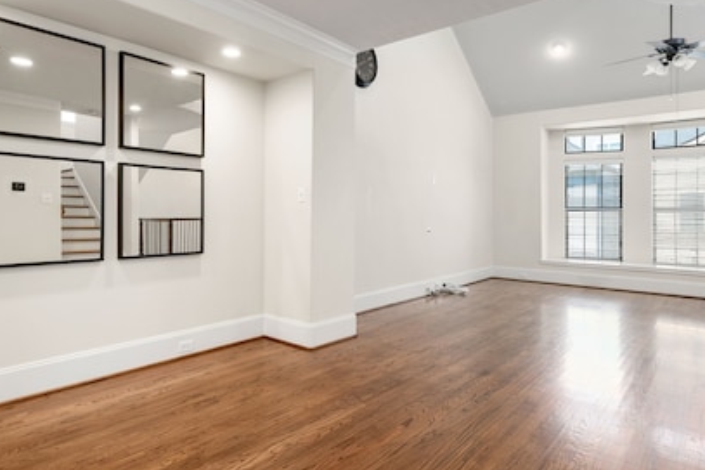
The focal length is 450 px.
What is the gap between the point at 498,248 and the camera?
27.8 ft

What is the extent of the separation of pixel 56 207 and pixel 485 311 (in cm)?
468

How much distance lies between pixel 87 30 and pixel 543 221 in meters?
7.33

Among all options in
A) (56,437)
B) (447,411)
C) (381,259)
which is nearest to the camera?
(56,437)

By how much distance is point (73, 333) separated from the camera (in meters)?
2.97

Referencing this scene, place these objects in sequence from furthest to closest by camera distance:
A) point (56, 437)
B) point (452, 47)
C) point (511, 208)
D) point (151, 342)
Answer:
point (511, 208)
point (452, 47)
point (151, 342)
point (56, 437)

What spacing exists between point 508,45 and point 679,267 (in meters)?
4.17

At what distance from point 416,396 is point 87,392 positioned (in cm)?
215

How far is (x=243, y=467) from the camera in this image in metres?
2.16

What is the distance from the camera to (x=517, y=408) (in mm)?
2934

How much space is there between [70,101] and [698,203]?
8.26 metres

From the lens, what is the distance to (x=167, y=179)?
3424 millimetres

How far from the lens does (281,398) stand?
9.72ft

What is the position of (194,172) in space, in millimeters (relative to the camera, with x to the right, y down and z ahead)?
(-1311, -520, 3615)

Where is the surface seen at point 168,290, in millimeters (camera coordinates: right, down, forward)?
(-1465, 431, 3516)

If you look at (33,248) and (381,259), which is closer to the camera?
(33,248)

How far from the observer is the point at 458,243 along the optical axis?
7361 mm

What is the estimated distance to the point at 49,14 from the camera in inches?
104

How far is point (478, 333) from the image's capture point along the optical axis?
4669 millimetres

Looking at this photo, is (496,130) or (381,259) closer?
(381,259)

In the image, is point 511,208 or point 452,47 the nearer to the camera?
point 452,47

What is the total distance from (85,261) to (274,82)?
225cm

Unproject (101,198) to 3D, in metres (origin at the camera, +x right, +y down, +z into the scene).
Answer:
(-1.78, -0.26, 3.05)
